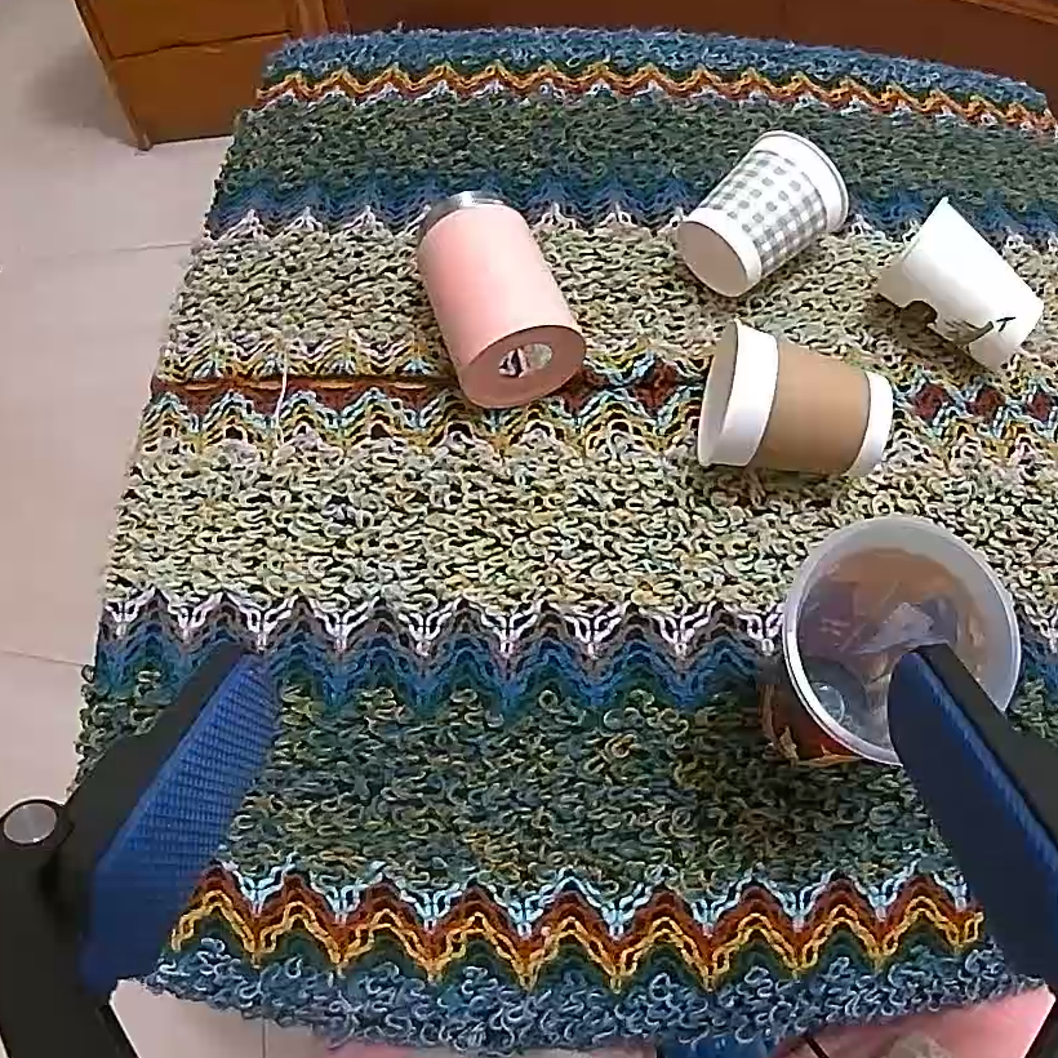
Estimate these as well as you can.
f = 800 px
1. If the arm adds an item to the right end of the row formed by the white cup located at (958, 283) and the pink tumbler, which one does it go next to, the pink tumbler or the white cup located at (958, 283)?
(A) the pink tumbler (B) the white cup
B
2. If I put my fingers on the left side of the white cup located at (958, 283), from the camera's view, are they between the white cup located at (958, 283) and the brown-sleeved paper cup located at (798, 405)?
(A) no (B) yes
B
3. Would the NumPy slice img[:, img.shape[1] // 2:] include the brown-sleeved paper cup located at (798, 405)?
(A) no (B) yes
B
